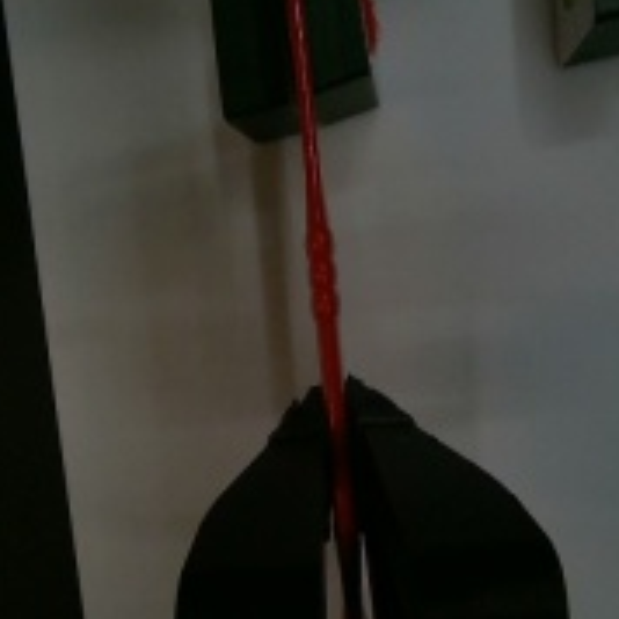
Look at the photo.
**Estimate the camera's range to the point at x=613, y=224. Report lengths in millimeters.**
177 millimeters.

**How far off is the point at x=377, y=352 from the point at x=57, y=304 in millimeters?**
125 millimeters.

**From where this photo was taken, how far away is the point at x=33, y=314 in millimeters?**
215 millimeters.

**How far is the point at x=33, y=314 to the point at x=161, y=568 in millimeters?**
91 millimeters.

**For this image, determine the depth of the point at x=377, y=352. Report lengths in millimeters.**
190 millimeters.

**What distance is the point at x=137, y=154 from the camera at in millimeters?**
205 millimeters.

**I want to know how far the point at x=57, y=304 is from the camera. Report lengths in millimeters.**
213 millimeters.

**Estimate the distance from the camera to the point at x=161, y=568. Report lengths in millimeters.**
213 millimeters.

